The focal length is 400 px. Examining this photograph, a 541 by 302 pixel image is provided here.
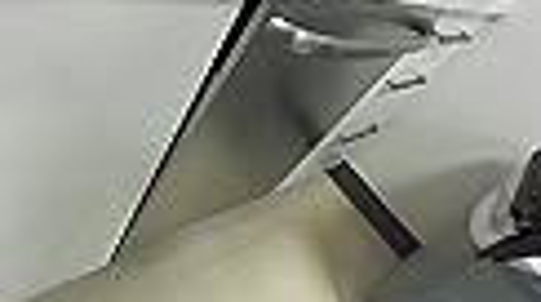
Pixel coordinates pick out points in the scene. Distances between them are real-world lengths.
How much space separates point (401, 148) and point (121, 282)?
1130 mm

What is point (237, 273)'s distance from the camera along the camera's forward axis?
1.22 meters

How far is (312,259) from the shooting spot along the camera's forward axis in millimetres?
1434

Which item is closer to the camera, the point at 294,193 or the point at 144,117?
the point at 144,117

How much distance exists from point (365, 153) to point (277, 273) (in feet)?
2.17

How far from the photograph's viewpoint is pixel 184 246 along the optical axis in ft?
3.87

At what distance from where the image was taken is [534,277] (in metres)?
0.87

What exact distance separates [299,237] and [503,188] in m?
0.65

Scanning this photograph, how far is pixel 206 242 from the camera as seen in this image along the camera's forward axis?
4.037ft

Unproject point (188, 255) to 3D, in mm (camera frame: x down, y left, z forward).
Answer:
(310, 244, 1165)

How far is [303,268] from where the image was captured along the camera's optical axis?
1.38 metres

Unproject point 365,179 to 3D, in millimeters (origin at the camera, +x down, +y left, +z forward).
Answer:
(122, -394, 1727)

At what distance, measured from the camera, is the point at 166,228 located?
99.8cm

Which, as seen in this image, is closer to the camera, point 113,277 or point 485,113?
point 113,277

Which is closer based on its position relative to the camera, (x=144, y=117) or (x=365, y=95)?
(x=144, y=117)

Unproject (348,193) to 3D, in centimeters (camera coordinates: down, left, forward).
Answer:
(18.6, -33.5, 179.9)

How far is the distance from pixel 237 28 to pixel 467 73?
1128 mm

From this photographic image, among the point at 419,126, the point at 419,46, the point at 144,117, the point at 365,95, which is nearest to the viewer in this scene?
the point at 144,117

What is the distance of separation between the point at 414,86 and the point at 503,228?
0.56m

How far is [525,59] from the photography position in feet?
4.28

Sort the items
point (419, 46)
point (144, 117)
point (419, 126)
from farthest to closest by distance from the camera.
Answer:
point (419, 126), point (419, 46), point (144, 117)

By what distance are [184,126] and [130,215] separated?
28.0 cm

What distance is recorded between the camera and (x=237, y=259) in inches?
49.34
